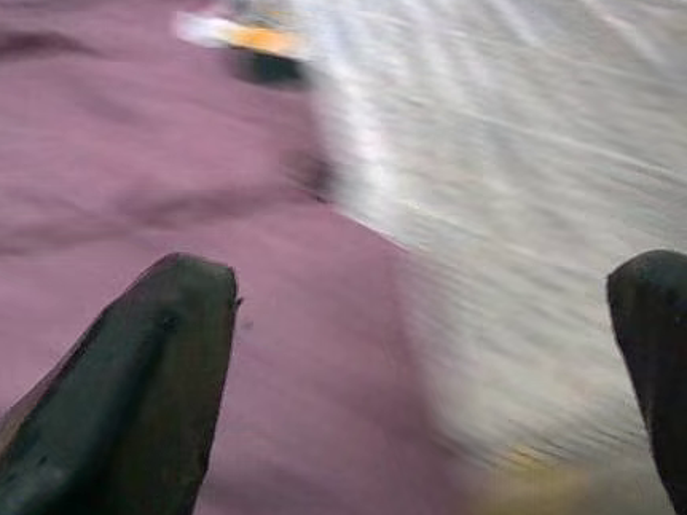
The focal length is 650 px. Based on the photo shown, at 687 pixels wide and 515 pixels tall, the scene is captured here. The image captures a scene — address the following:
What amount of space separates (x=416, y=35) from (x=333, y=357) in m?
0.31

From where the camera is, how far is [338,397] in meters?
0.23

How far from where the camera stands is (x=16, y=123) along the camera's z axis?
34.3 cm

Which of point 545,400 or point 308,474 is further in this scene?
point 545,400

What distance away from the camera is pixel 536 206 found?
1.039 feet

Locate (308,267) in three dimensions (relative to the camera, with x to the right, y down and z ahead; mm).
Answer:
(-14, 4, 270)

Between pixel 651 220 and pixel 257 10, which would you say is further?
pixel 257 10

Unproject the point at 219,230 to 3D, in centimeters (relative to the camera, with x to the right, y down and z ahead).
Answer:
(-5.1, -1.1, 27.2)

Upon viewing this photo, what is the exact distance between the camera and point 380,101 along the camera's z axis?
15.77 inches

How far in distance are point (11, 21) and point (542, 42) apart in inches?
14.16

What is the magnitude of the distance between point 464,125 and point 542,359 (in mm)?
173

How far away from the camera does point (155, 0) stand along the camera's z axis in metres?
0.47

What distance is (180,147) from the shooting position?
0.31 meters

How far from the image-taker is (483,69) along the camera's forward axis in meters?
0.43

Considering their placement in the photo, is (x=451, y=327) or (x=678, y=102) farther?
(x=678, y=102)

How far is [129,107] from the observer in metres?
0.35

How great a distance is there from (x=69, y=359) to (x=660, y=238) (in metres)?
0.28

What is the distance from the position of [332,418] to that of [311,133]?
17.6 cm

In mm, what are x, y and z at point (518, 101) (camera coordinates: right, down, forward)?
(109, -97, 393)

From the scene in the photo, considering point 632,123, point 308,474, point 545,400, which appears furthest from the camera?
point 632,123

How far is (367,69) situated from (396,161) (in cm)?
11.2

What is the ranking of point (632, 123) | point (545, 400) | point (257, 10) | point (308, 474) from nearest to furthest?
point (308, 474) → point (545, 400) → point (632, 123) → point (257, 10)

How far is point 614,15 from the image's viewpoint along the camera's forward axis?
484 millimetres
